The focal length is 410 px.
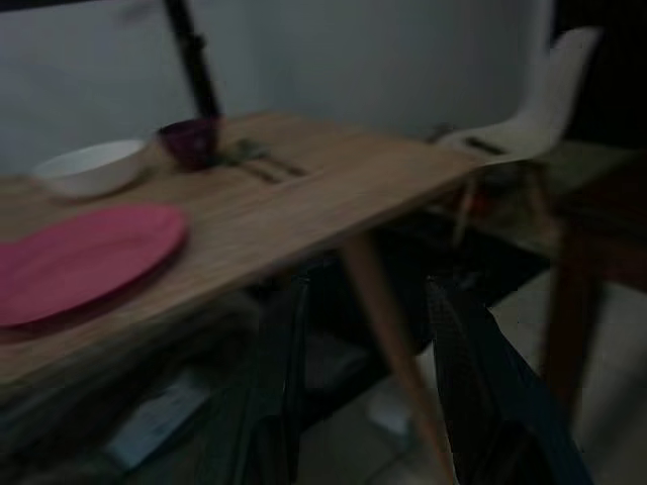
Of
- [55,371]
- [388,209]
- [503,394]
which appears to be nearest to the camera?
[503,394]

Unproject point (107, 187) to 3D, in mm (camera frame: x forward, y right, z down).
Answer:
(568, -296, -67)

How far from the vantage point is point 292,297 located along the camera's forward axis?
0.093 meters

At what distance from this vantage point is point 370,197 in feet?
1.311

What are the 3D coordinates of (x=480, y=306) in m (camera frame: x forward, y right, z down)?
(0.087, 0.034, 0.015)

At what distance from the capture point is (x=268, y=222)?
385mm

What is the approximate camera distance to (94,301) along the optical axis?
0.991 ft

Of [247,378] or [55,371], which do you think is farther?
[55,371]

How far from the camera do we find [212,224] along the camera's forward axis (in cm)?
40.4

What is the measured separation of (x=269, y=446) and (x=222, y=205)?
40.0 cm

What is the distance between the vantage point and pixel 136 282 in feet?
1.051

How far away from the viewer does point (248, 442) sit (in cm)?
6.1

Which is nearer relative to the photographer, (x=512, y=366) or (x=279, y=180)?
(x=512, y=366)

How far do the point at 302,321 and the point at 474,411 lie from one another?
0.036 meters

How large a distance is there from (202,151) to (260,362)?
0.561 meters

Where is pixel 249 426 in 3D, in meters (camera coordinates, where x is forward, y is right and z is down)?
(0.062, -0.011, 0.029)

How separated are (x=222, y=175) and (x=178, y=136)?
0.316 feet

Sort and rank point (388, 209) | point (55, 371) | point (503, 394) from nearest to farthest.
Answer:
point (503, 394) → point (55, 371) → point (388, 209)

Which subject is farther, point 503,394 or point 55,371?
point 55,371

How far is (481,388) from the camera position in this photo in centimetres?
7.0

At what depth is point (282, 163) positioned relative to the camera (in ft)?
1.783

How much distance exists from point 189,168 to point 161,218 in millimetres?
210

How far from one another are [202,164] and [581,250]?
1.618 feet
